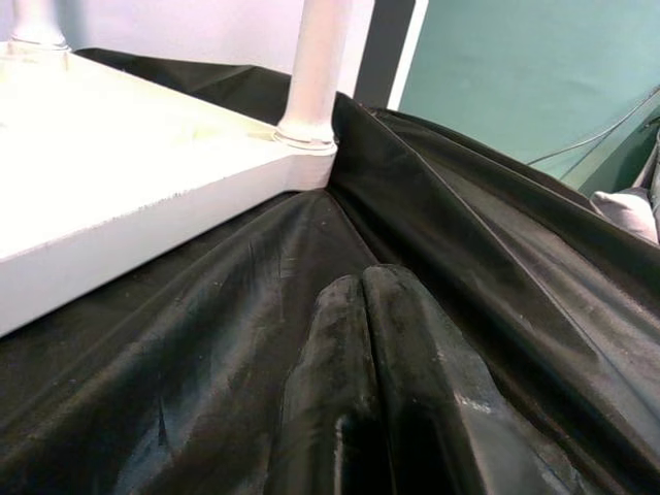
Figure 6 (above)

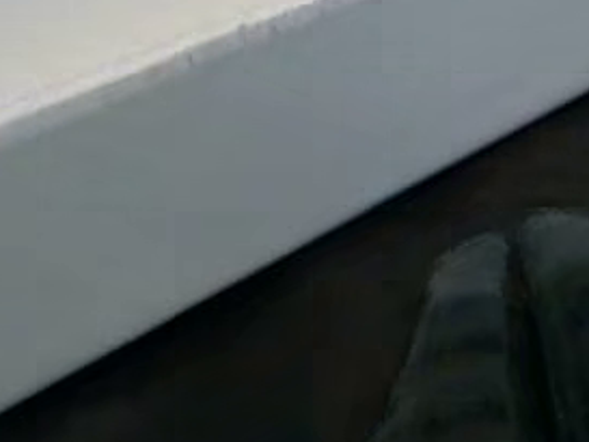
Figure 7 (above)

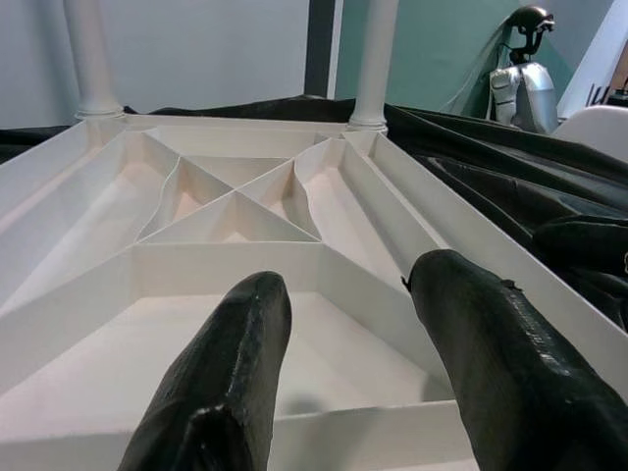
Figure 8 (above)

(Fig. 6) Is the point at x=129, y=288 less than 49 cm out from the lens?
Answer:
yes
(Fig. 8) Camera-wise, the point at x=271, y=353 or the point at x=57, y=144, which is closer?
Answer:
point at x=271, y=353
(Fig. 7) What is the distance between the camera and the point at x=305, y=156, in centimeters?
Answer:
11.1
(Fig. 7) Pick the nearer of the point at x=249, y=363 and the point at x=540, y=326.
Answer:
point at x=540, y=326
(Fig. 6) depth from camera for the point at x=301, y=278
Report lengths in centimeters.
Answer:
21.2
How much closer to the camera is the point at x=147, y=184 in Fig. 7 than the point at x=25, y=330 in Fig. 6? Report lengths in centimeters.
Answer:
6.7
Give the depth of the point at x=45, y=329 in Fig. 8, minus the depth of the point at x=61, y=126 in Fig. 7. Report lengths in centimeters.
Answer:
7.0
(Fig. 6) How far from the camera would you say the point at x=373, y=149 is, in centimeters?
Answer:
30.6
